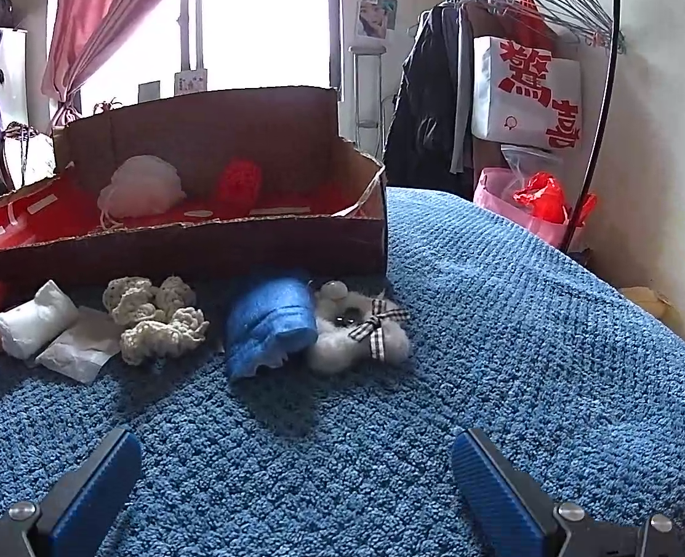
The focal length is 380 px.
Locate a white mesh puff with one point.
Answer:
[141, 186]

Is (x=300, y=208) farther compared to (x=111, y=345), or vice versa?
(x=300, y=208)

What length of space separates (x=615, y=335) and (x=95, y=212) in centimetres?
53.3

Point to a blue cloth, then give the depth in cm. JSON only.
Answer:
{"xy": [271, 324], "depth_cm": 14.9}

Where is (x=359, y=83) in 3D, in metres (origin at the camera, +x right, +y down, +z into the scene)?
(0.111, -1.010, 1.770)

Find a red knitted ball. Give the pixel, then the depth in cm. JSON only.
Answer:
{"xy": [237, 184], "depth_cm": 38.0}

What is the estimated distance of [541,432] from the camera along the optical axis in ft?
0.40

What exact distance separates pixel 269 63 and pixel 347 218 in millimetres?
1992

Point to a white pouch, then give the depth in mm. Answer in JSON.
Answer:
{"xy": [36, 321], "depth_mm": 148}

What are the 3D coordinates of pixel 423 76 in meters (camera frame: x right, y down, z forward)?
(0.283, -0.670, 1.106)

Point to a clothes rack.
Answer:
(615, 18)

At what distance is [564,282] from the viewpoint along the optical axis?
0.811 ft

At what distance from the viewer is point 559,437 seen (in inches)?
4.65

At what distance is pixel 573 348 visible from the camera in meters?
0.18

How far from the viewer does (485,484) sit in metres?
0.08

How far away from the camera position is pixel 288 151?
1.450ft

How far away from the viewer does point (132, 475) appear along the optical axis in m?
0.09

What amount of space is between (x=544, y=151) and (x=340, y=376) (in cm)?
113.5

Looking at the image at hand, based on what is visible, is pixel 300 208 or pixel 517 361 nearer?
pixel 517 361

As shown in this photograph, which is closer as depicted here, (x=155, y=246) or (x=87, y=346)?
(x=87, y=346)

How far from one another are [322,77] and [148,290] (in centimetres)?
201.8

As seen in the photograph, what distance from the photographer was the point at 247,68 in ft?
5.89

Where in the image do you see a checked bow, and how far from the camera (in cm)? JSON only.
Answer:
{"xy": [356, 330], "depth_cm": 16.2}
